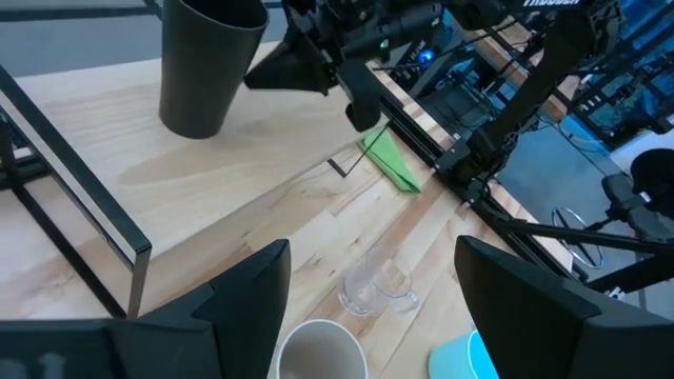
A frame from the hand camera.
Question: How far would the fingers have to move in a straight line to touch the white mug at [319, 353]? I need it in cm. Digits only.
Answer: 28.1

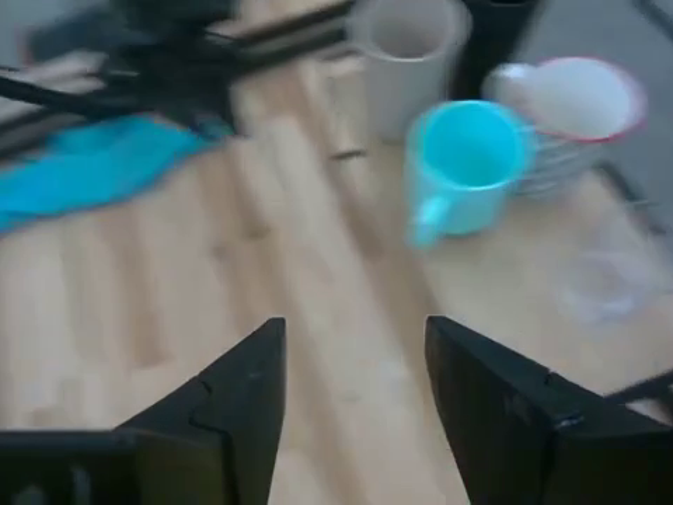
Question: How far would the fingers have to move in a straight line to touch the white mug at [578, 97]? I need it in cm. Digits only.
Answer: 33.5

